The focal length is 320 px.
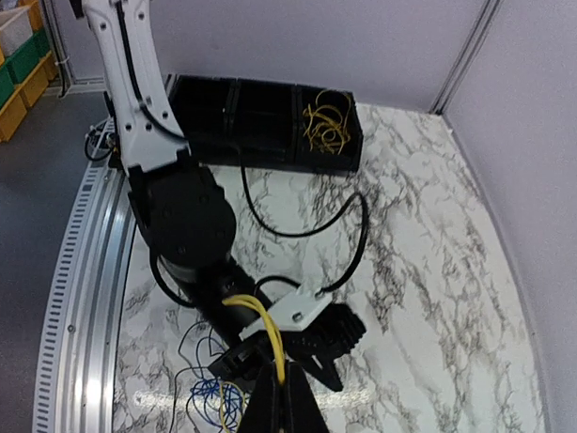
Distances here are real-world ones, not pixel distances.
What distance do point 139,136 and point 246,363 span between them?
0.667 feet

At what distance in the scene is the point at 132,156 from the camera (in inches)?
9.78

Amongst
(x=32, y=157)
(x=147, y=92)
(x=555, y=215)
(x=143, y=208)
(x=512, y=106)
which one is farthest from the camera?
(x=512, y=106)

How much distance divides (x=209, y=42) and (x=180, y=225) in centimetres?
63.2

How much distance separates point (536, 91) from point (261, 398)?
736mm

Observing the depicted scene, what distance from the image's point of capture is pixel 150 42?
0.23 m

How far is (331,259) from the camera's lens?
507mm

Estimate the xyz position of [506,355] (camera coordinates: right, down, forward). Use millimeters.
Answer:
(390, 247, 450)

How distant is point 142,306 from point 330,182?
0.39 m

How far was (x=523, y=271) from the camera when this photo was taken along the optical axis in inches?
21.30

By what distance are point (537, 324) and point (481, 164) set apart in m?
0.39

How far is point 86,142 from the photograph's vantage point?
55.4 cm

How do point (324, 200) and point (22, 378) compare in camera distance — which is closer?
point (22, 378)

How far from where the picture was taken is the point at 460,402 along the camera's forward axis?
0.40 m

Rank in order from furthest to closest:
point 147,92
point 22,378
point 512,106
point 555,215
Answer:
point 512,106, point 555,215, point 22,378, point 147,92

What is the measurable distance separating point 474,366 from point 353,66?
71.3 cm

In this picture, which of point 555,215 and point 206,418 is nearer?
point 206,418

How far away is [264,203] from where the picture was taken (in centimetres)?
54.6

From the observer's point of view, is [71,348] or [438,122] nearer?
[71,348]

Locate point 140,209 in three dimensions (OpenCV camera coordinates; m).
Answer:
(-0.130, -0.006, 0.265)

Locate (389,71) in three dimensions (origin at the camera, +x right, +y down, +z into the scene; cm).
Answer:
(26.6, -37.5, 76.0)

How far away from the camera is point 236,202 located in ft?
1.76

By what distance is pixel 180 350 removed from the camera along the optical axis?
0.39m
